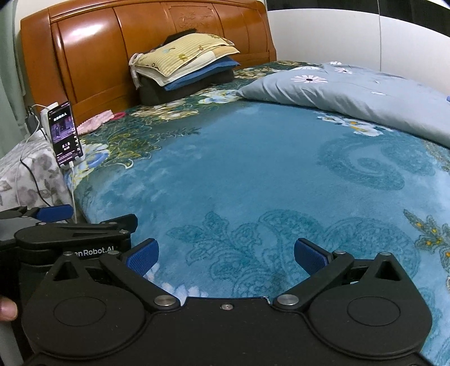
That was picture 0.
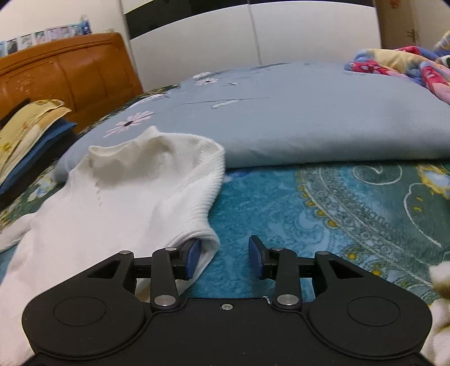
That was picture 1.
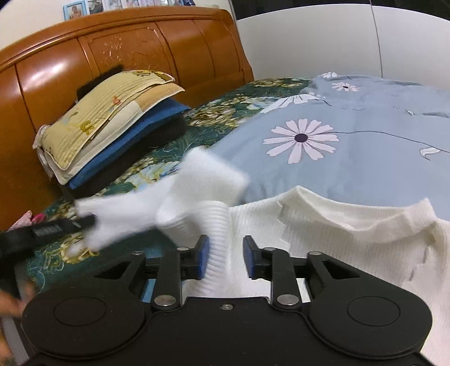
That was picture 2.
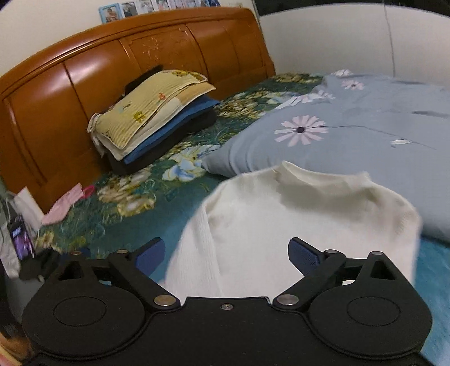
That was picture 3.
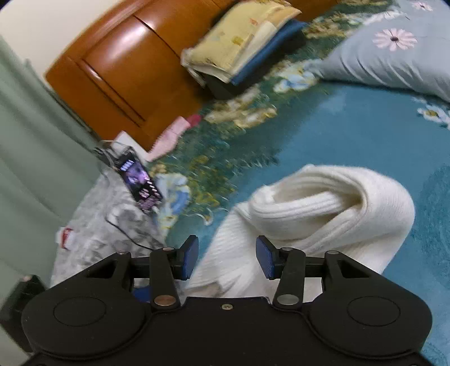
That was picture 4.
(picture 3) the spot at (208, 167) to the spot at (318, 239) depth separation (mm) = 217
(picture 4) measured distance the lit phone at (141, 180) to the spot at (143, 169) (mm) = 28
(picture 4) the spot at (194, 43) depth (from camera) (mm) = 674
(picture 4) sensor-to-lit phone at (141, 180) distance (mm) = 485
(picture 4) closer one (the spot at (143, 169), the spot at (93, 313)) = spot at (93, 313)
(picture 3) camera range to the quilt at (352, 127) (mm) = 427
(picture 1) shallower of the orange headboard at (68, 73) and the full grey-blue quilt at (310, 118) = full grey-blue quilt
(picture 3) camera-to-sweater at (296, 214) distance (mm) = 331
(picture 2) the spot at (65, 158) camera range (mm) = 365
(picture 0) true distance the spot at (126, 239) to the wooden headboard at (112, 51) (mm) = 862
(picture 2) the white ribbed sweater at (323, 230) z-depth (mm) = 181
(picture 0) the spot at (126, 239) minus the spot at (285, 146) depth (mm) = -205
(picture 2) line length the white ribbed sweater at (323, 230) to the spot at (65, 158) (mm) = 504
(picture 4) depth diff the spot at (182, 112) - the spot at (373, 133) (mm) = 494
